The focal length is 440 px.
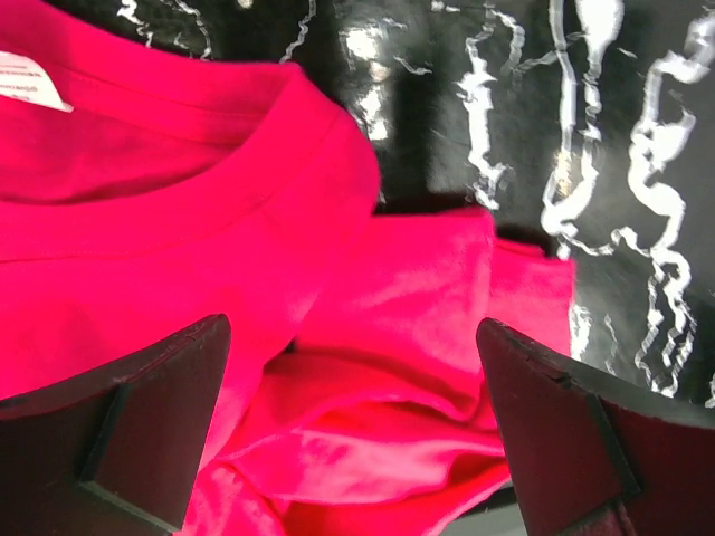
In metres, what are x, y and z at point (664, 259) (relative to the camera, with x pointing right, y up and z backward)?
(0.148, 0.006, -0.210)

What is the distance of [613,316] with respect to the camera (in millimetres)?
225

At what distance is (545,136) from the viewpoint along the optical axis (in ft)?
0.563

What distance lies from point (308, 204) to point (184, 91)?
0.056 m

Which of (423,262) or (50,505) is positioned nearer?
(50,505)

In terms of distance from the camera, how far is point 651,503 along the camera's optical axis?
6.5 cm

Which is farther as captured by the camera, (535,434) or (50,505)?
(535,434)

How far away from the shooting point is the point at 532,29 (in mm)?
151

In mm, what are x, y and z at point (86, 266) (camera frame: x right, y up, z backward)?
(-101, 2, -160)

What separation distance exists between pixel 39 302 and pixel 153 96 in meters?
0.087

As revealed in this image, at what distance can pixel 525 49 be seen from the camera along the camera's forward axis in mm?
154

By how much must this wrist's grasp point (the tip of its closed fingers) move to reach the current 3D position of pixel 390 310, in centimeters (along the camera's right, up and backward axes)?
(1.5, 0.2, -4.1)

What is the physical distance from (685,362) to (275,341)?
0.775 ft

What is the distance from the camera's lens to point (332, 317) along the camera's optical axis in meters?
0.191

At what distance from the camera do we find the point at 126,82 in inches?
5.53

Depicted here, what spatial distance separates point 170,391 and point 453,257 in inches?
4.66

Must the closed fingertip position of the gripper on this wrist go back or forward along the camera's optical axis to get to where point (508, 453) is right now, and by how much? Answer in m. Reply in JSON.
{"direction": "back", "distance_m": 0.027}

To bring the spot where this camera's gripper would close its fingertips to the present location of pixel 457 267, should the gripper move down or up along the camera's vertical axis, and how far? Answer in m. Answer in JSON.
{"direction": "up", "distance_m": 0.021}

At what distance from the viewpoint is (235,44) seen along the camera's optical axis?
0.144 m

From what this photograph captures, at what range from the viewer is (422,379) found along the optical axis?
0.209 metres

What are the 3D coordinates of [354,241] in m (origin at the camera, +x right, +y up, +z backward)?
(-0.002, 0.012, -0.169)

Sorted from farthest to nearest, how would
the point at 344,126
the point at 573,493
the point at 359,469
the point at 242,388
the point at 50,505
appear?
the point at 359,469 → the point at 242,388 → the point at 344,126 → the point at 573,493 → the point at 50,505

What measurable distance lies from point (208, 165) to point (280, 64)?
0.142ft

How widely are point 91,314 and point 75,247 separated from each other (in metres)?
0.027

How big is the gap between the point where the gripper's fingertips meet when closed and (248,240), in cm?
5.1

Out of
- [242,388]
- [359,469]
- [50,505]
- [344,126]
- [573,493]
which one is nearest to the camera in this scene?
[50,505]

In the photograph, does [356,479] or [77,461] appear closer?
[77,461]
